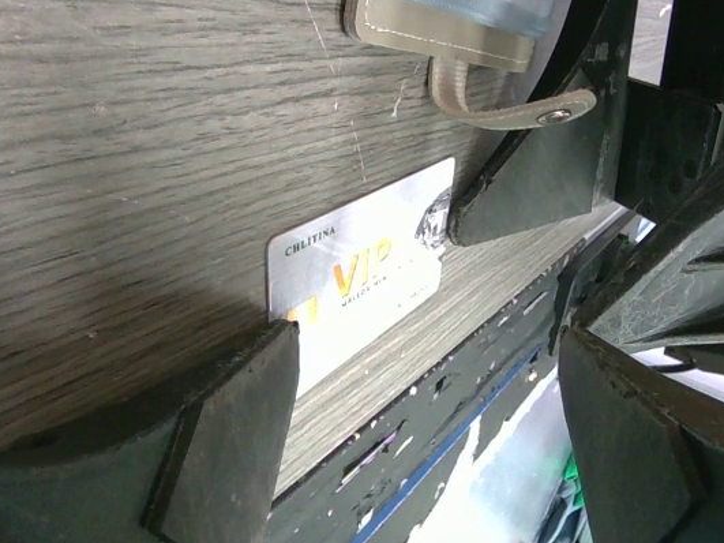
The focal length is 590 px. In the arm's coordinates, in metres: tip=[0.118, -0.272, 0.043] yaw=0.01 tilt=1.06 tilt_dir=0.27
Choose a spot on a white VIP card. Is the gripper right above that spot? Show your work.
White VIP card: at (353, 265)
Going straight down, the gripper lands at: (328, 293)
Offset right in the image ≈ 0.011 m
Offset up in the image ≈ 0.003 m
Image right, in the arm's axes = (cos(yaw), sin(yaw)) = (cos(0.01), sin(0.01)) = (1.000, 0.010)
Image up, in the arm's axes = (-sin(yaw), cos(yaw)) = (-0.010, 1.000)
Move = offset right * image right + offset up * image up = 0.011 * (1.000, 0.010) + 0.003 * (-0.010, 1.000) = (0.011, 0.003) m
New position = tip + move = (0.118, -0.272) + (0.011, 0.003) = (0.129, -0.269) m
Distance to move = sqrt(0.011^2 + 0.003^2) = 0.011 m
Lined up (within 0.02 m)? 0.011 < 0.02, so yes
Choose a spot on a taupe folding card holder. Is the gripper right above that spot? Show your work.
Taupe folding card holder: at (390, 21)
Going straight down, the gripper lands at: (328, 293)
Offset right in the image ≈ 0.025 m
Offset up in the image ≈ 0.068 m
Image right, in the arm's axes = (cos(yaw), sin(yaw)) = (cos(0.01), sin(0.01)) = (1.000, 0.010)
Image up, in the arm's axes = (-sin(yaw), cos(yaw)) = (-0.010, 1.000)
Move = offset right * image right + offset up * image up = 0.025 * (1.000, 0.010) + 0.068 * (-0.010, 1.000) = (0.024, 0.068) m
New position = tip + move = (0.118, -0.272) + (0.024, 0.068) = (0.142, -0.204) m
Distance to move = sqrt(0.024^2 + 0.068^2) = 0.072 m
Lined up (within 0.02 m)? 0.072 >= 0.02, so no
